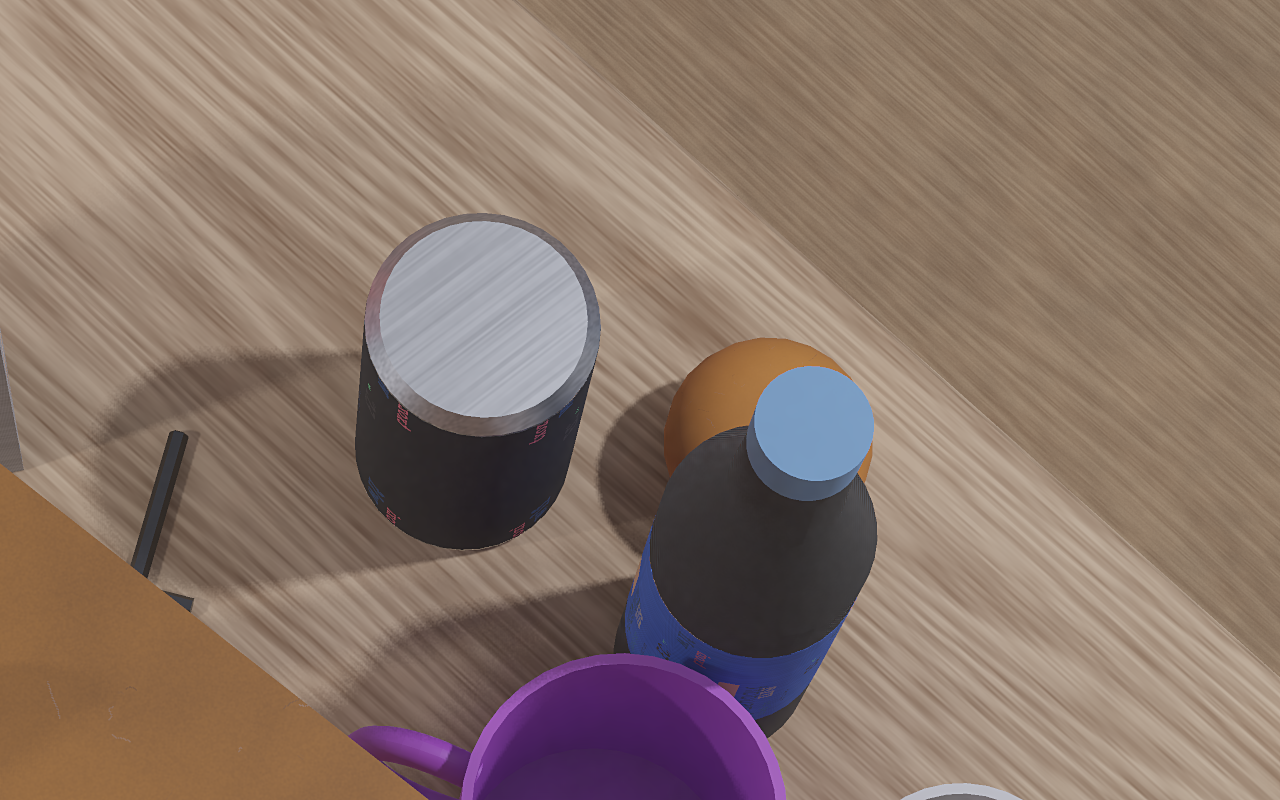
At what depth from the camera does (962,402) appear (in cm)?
121.3

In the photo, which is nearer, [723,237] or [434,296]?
[434,296]

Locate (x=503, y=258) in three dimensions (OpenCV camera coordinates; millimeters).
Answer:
(-38, -40, 1084)

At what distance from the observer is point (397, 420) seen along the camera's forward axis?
1.088 m

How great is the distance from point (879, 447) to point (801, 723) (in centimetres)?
9.2

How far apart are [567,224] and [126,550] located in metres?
0.173

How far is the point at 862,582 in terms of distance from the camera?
104.5cm

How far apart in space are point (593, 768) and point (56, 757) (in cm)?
35.6

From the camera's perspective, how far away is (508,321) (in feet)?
3.537

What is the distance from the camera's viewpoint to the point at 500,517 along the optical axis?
3.776ft

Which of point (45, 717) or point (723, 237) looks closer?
point (45, 717)

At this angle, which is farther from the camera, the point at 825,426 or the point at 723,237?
the point at 723,237

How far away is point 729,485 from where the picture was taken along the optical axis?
1005 mm

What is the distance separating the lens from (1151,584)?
120.0 cm

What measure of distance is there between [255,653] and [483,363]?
146mm

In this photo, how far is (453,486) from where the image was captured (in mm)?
1117

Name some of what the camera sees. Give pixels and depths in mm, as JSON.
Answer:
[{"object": "hex key", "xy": [160, 510], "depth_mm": 1172}, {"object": "mug", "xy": [600, 740], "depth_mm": 1153}]

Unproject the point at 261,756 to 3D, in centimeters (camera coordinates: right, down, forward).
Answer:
(-8.1, 7.6, 82.8)
